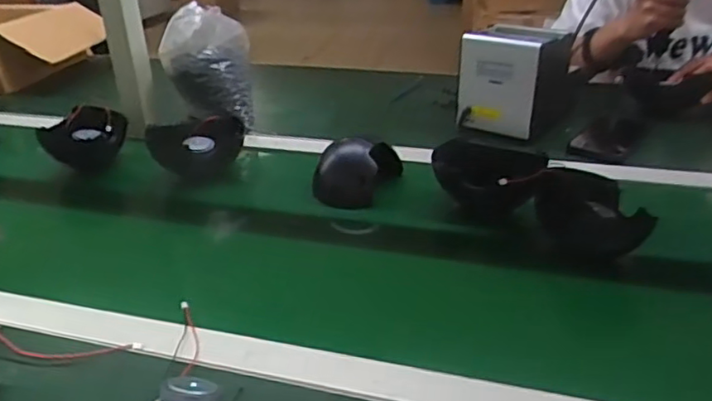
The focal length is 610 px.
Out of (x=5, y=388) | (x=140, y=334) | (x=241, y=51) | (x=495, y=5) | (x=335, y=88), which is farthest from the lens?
(x=495, y=5)

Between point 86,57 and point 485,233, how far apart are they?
935 millimetres

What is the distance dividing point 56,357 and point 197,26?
0.56 m

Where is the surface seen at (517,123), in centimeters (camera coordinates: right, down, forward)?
(23.5, -11.1, 89.0)

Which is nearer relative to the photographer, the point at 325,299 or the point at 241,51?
the point at 325,299

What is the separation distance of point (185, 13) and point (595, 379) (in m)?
0.80

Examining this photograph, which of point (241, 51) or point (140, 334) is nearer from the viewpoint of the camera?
point (140, 334)

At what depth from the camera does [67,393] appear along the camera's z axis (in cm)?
50.2

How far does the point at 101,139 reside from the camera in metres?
0.87

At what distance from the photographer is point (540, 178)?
0.69 meters

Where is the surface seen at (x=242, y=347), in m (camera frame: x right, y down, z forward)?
(-0.099, 0.129, 0.536)

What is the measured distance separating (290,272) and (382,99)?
1.298ft

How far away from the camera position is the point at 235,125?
2.798 feet

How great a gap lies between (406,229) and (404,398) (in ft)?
1.10

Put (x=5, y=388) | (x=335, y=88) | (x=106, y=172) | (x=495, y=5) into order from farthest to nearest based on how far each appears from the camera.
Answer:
(x=495, y=5) → (x=335, y=88) → (x=106, y=172) → (x=5, y=388)

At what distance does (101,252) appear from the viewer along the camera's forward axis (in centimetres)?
95.4

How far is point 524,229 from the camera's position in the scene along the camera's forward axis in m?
0.71

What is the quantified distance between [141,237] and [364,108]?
45.0 centimetres

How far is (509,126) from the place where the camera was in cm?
90.1

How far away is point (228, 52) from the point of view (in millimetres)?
1011

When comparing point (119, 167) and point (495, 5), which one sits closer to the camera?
point (119, 167)

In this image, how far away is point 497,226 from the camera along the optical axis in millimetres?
725

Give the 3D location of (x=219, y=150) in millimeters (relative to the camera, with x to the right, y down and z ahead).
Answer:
(-189, -70, 852)
